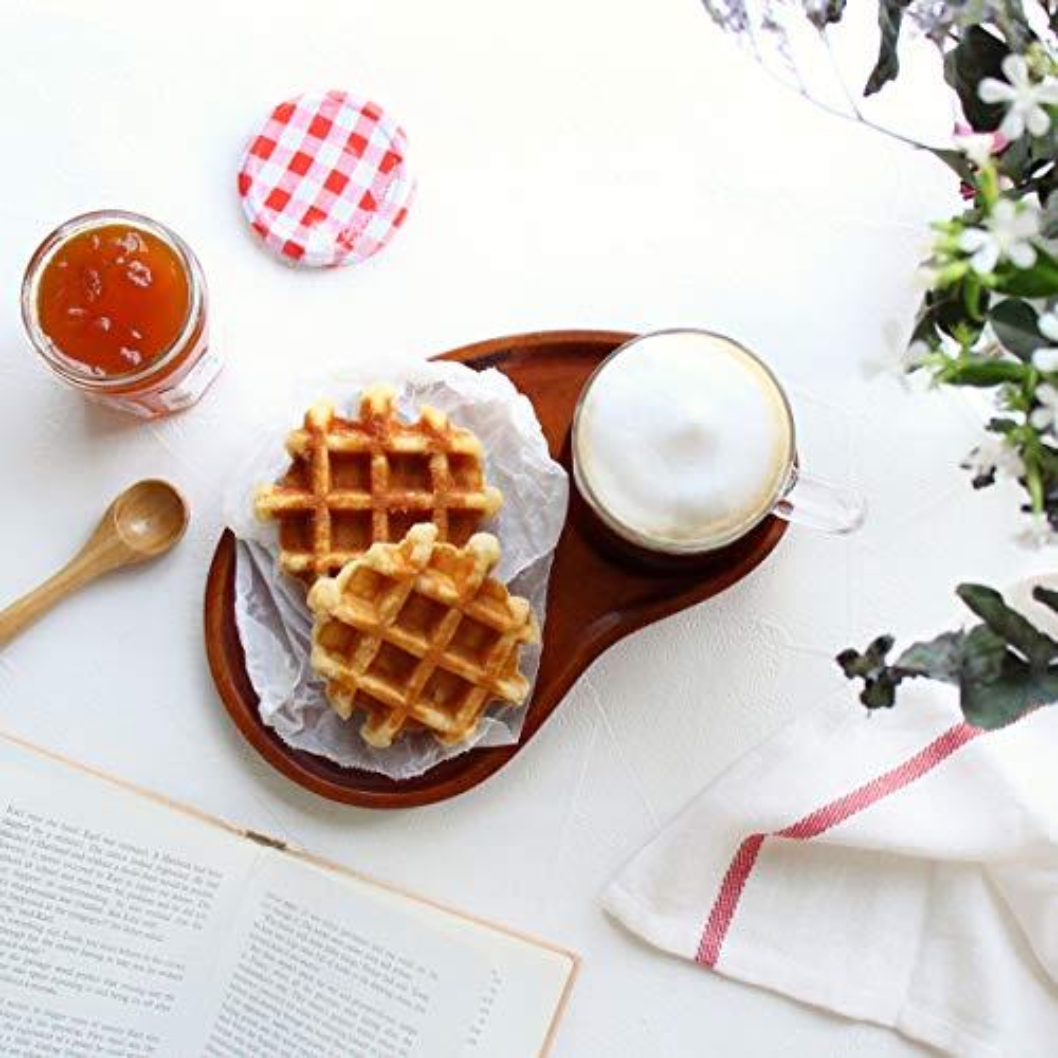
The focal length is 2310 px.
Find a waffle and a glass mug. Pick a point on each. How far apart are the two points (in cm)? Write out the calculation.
Waffle: pixel (373, 483), depth ≈ 99.0 cm
Glass mug: pixel (695, 447), depth ≈ 92.7 cm
Difference in the image plane ≈ 13.4 cm
Depth difference = 99.0 − 92.7 = 6.3 cm
Total distance = √(difference in the image plane² + depth difference²) = √(13.4² + 6.3²) = 14.8 cm
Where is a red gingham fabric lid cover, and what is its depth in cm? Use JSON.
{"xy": [326, 178], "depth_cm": 103.7}
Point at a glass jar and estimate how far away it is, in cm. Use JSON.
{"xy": [136, 369], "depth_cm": 98.5}
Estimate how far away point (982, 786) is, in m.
1.018
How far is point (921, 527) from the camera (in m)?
1.032
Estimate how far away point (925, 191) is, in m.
1.042
